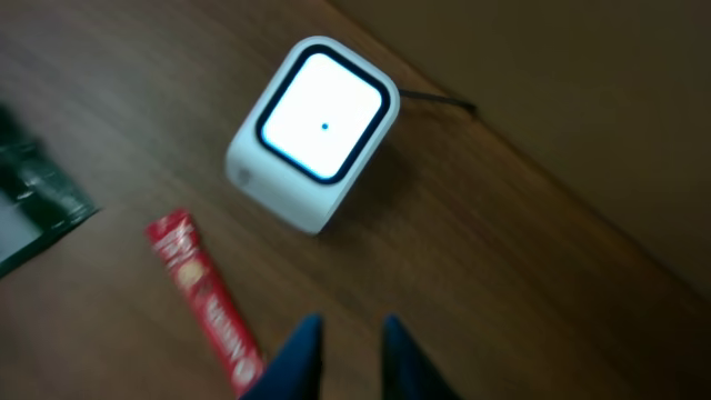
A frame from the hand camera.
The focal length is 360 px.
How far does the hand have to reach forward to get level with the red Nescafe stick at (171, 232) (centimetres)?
17.0 centimetres

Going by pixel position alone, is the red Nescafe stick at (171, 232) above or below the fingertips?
above

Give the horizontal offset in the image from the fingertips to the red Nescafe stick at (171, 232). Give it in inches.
left 5.6 inches

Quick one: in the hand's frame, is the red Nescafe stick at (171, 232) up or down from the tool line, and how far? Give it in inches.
down 2.7 inches

